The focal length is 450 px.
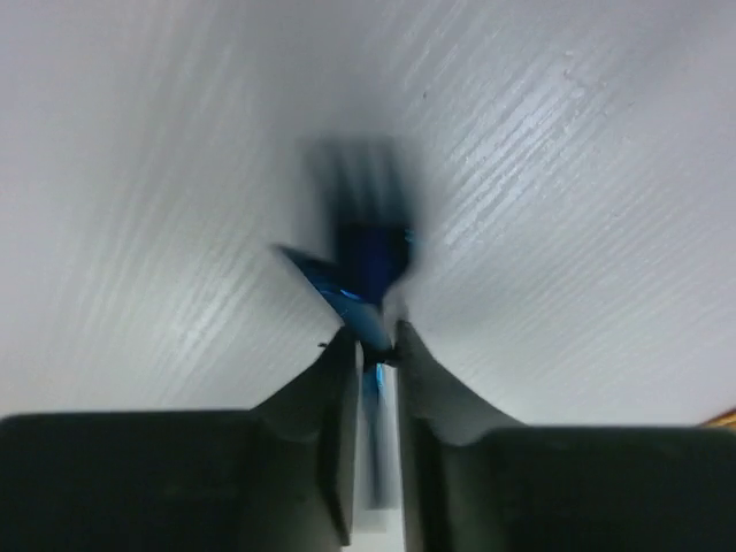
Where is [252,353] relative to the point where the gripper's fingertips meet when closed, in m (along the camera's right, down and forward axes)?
(-0.043, 0.007, 0.005)

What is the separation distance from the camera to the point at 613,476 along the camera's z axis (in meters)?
0.030

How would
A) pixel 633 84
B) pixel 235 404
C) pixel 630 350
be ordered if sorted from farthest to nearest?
1. pixel 235 404
2. pixel 630 350
3. pixel 633 84

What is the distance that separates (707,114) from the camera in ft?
0.327

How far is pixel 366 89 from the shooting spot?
0.096 metres

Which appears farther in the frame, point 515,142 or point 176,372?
point 176,372

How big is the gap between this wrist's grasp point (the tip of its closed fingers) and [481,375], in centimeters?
4.3

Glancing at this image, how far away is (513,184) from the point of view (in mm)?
111

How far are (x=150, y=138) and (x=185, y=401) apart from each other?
0.109m

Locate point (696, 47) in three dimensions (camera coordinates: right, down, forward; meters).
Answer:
(0.066, -0.047, 0.090)

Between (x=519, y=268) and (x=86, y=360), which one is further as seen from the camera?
(x=86, y=360)

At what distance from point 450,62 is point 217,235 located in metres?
0.073

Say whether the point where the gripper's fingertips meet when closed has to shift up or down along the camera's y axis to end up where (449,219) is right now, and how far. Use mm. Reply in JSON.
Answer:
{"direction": "up", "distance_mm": 34}

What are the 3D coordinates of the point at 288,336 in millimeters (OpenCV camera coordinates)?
(-28, 20, 148)

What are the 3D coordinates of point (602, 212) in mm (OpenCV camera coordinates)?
(60, -17, 116)

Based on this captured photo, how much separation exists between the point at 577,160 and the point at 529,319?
5.5 centimetres

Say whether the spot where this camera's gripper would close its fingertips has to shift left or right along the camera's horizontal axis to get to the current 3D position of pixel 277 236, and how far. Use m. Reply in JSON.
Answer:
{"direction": "left", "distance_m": 0.027}

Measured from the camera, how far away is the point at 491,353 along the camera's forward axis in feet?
0.505

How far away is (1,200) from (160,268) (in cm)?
4.1

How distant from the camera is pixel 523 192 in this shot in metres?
0.113

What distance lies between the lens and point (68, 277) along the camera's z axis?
13.1 centimetres

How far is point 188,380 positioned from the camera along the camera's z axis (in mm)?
164

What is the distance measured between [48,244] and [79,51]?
0.058m

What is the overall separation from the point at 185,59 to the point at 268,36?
0.060 feet

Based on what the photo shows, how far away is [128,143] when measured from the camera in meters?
0.104

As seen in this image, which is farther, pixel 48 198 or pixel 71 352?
pixel 71 352

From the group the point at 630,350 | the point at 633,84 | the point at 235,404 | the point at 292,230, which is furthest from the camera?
the point at 235,404
